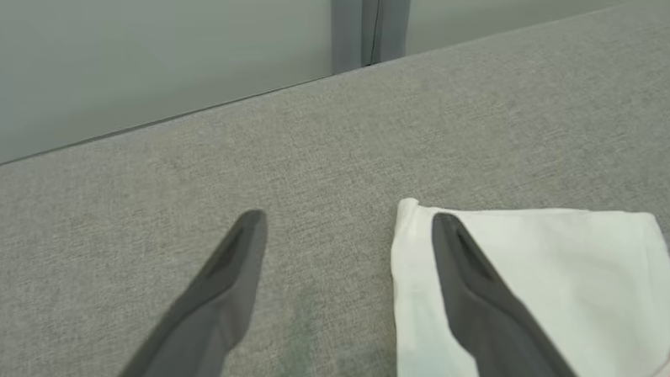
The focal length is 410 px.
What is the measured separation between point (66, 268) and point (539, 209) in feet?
0.74

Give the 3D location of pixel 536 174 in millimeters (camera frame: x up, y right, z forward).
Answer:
(7, 105, 210)

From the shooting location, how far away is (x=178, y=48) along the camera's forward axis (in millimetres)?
481

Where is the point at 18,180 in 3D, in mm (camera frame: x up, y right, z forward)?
(5, -173, 220)

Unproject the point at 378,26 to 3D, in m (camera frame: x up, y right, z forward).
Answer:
(0.218, 0.059, 0.550)

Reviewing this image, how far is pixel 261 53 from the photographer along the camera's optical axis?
0.53m

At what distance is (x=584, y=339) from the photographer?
0.16 metres

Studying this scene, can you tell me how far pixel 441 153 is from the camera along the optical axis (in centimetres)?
22.0

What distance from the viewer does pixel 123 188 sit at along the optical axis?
0.21 metres

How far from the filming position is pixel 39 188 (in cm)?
21.6

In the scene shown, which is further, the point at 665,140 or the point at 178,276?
the point at 665,140

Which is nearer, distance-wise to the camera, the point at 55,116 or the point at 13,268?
the point at 13,268

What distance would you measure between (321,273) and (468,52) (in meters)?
0.18

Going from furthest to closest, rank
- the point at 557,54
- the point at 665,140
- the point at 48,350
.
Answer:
the point at 557,54, the point at 665,140, the point at 48,350

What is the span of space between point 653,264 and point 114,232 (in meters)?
0.25

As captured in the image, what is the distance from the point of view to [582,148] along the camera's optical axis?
21.8cm

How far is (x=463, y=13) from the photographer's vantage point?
0.58m

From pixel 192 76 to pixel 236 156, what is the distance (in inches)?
13.71

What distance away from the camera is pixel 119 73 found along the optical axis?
48.3 cm

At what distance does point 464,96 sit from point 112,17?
37.9 cm

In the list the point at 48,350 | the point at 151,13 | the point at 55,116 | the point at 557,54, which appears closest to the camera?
the point at 48,350

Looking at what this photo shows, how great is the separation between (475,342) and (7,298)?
0.680 feet

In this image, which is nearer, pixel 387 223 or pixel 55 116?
pixel 387 223
